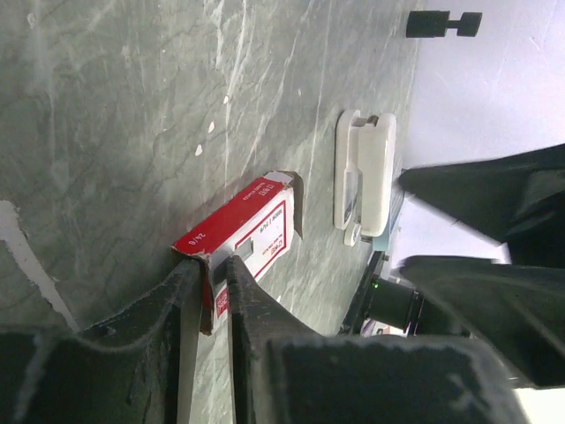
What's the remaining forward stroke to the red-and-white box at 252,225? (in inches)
approx. 0.6 in
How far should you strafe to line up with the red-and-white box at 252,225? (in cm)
1.6 cm right
